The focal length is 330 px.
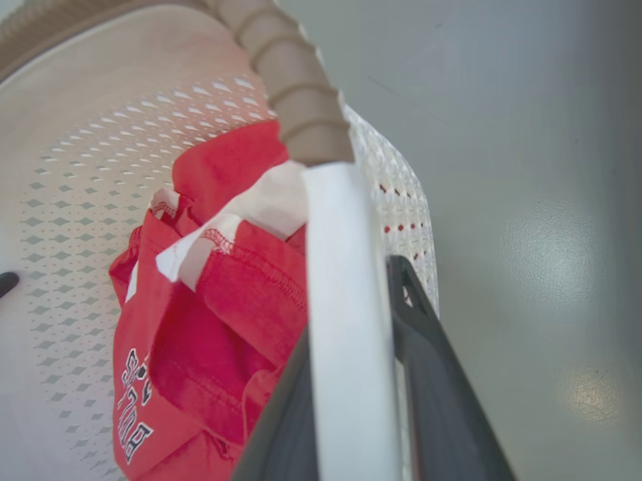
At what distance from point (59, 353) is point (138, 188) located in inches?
5.09

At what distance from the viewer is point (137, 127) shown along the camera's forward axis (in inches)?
7.82

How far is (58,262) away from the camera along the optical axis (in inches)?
9.67

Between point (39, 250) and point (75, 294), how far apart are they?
39 mm

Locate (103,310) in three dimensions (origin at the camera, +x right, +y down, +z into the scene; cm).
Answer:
(-16.2, 5.3, 26.4)

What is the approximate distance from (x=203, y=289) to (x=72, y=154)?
0.15 metres

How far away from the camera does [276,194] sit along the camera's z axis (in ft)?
0.46

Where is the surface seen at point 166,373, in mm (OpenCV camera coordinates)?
(-61, 53, 138)

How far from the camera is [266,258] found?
0.13 meters

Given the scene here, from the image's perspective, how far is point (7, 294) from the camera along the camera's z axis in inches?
9.03

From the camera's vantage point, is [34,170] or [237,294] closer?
[237,294]

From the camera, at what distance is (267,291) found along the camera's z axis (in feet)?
0.42

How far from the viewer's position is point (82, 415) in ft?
0.81

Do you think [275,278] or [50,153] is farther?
[50,153]

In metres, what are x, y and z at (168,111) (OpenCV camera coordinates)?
(-0.081, -0.069, 0.184)

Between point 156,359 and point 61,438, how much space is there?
178 mm

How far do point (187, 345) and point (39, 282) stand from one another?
17.1cm

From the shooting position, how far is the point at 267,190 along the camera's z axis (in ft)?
0.46

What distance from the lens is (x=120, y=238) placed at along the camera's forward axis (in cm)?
26.4

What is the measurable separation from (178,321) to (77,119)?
0.13 meters
